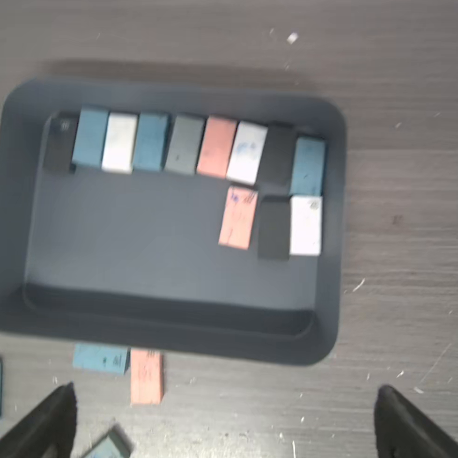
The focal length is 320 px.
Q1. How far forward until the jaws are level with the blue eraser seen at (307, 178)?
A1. 18.6 cm

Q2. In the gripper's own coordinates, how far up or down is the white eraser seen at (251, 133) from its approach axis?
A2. Up 3.0 cm

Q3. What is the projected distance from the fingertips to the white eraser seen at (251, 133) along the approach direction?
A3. 20.5 cm

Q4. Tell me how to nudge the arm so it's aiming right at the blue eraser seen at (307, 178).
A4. Right 6.0 cm and up 0.0 cm

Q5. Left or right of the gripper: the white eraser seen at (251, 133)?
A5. Right

